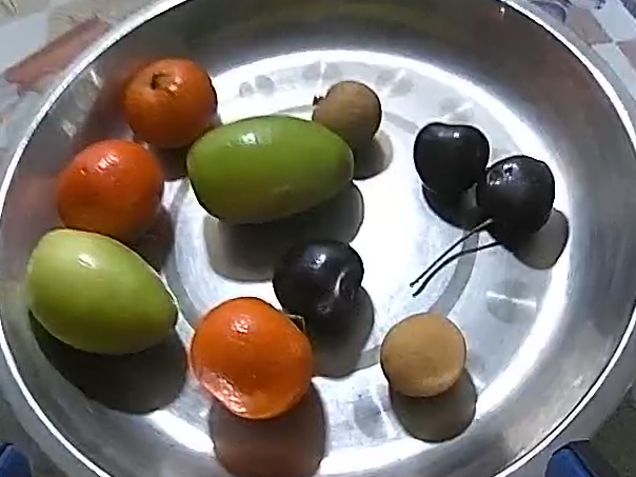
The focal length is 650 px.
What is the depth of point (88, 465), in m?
0.167
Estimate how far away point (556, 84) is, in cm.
21.9
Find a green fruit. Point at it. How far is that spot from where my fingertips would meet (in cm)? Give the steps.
Where the fingertips would meet: pixel (288, 443), depth ≈ 12.9 cm
Green fruit: pixel (260, 166), depth ≈ 20.9 cm
Forward = object depth − fingertip depth = 20.9 − 12.9 = 8.0 cm
Right of the fingertips ≈ -0.9 cm
Down from the fingertips ≈ -6.9 cm
Distance = √(forward² + right² + down²) = √(8.0² + (-0.9)² + (-6.9)²) = 10.6 cm
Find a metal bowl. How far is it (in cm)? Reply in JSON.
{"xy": [558, 319], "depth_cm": 19.4}
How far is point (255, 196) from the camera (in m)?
0.212
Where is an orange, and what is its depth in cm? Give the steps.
Location: (254, 361)
Edges: (207, 313), (296, 403)
Size in the image = √((296 − 207)² + (403 − 313)²) = 127 px
True size ≈ 3.6 cm
Depth = focal length × true size / size in the image = 650 × 3.6 / 127 = 18.4 cm
